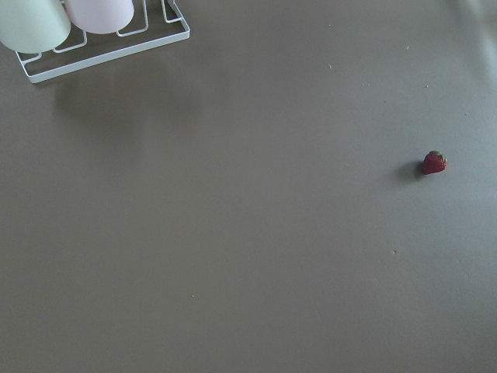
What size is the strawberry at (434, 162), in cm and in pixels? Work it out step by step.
True size ~ 3.1 cm
Endpoints: (434, 151), (434, 172)
Size in pixels = 172 - 151 = 21 px
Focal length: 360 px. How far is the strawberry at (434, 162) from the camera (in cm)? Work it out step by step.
Distance = focal length * true size / size in pixels = 360 * 3.1 / 21 = 53.1 cm
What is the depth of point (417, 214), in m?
0.527
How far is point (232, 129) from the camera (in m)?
0.510
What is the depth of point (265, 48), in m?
0.570
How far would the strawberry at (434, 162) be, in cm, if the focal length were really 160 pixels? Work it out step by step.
Distance = focal length * true size / size in pixels = 160 * 3.1 / 21 = 23.6 cm
